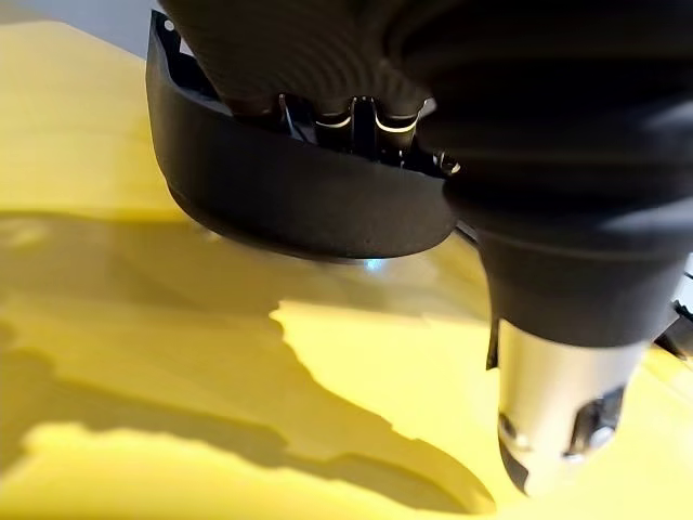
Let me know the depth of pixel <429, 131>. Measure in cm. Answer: 6.4
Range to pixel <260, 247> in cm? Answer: 15.9
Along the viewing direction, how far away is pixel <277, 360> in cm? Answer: 12.3
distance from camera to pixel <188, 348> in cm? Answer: 11.3
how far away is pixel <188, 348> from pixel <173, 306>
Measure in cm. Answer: 1.9
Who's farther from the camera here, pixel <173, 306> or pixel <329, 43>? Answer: pixel <173, 306>
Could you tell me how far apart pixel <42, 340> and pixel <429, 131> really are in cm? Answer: 11.8
